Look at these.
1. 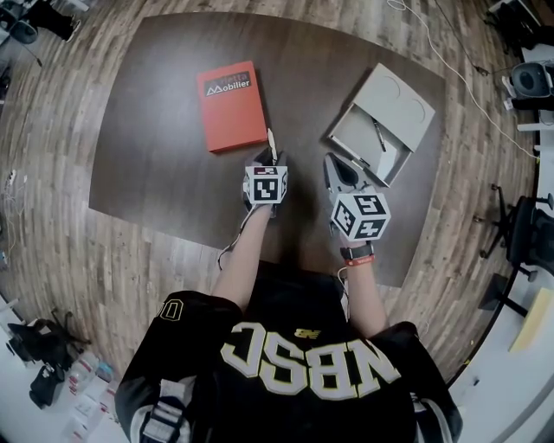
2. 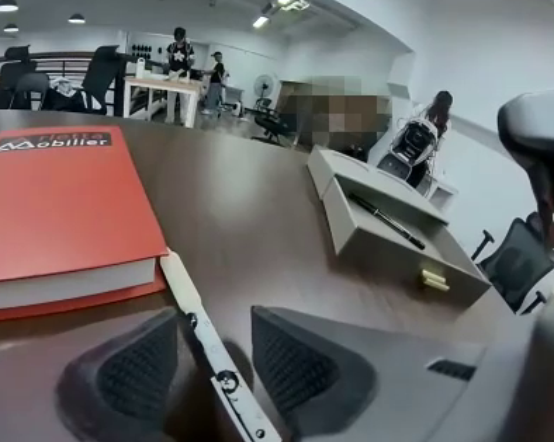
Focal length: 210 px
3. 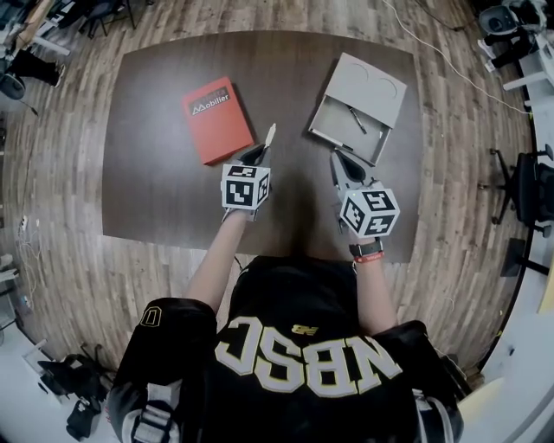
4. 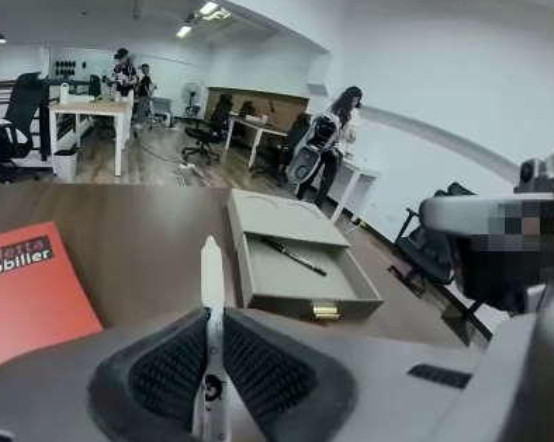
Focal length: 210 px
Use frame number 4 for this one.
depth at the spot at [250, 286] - 27.4 centimeters
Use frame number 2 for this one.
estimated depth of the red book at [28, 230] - 6.6 centimeters
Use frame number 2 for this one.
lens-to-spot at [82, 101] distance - 119.4 centimeters
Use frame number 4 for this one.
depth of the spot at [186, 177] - 235.4 centimeters
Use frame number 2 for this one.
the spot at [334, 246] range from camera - 24.1 centimeters
